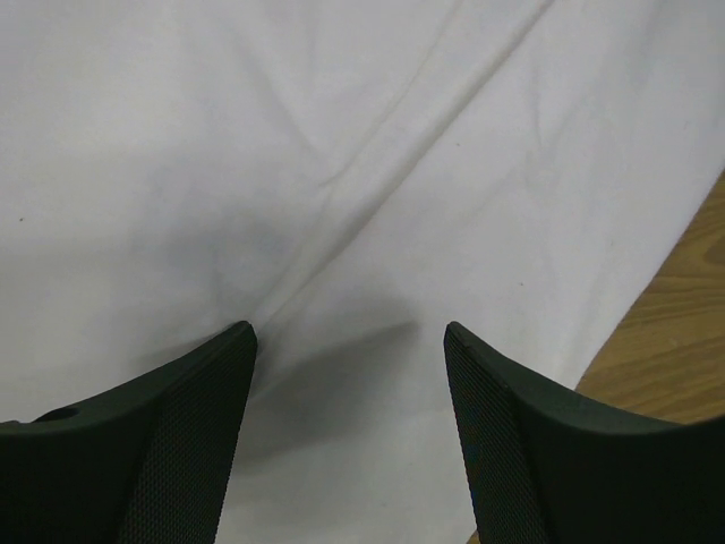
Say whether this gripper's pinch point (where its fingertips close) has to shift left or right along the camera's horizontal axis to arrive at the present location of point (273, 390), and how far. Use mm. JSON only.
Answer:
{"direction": "left", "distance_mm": 26}

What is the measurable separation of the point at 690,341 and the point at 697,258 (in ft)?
0.135

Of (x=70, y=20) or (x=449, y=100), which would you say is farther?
(x=449, y=100)

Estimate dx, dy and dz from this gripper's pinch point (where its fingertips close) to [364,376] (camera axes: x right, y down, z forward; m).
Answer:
(0.006, 0.019, 0.018)

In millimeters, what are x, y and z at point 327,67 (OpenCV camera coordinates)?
(-13, -72, 151)

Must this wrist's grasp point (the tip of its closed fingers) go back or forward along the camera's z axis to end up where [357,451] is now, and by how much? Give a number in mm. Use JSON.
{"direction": "forward", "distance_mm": 21}

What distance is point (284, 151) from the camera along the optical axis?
15.0 cm

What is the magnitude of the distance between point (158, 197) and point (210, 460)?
8.2 centimetres

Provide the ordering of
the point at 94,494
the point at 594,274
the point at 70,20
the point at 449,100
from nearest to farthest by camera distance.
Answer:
the point at 94,494
the point at 70,20
the point at 449,100
the point at 594,274

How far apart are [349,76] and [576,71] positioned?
0.321 ft

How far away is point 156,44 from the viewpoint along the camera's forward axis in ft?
0.443

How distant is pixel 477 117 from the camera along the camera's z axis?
6.70 inches

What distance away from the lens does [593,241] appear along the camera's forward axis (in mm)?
192

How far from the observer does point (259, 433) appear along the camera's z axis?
15.8 cm

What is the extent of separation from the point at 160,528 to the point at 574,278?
17.5cm

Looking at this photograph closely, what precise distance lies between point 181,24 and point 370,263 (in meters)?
0.098

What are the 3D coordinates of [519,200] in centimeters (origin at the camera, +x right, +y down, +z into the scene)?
(6.3, -3.1, 18.0)

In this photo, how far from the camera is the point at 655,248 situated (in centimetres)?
20.4

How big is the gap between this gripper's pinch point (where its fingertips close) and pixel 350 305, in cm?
1.6

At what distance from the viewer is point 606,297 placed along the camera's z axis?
0.646 ft

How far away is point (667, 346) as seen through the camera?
0.214m

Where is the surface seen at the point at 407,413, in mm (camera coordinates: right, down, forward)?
(16, 53, 174)

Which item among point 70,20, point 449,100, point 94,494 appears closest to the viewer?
point 94,494

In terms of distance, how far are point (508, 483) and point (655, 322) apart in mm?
168

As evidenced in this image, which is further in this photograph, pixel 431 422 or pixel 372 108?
pixel 431 422

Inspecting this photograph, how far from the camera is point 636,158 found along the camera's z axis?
0.196m

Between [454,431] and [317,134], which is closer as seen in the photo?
[317,134]
